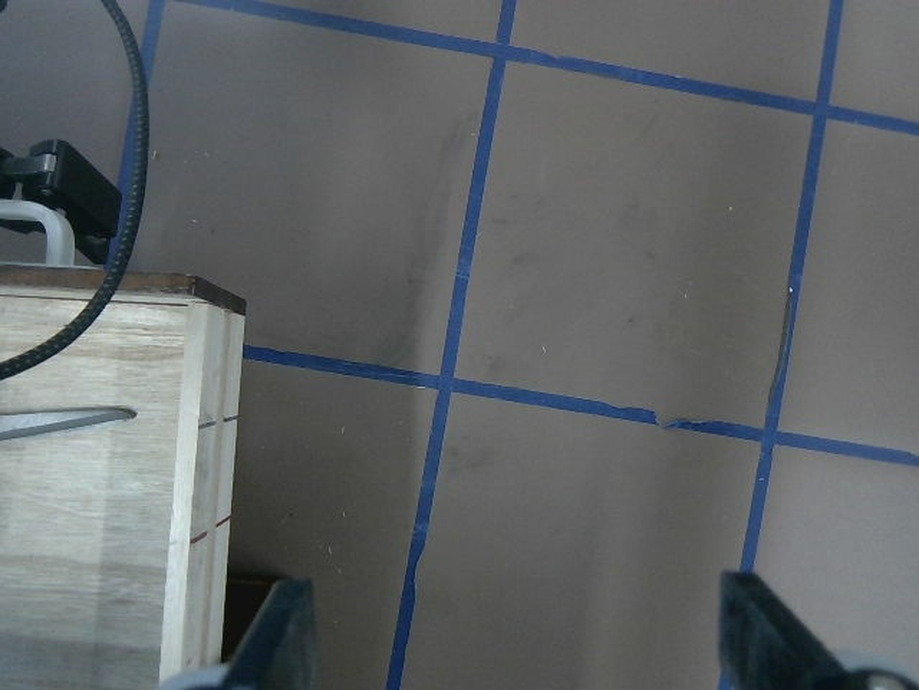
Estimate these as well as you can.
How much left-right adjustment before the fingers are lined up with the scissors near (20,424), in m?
0.246 m to the left

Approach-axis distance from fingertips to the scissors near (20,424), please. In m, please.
0.187 m

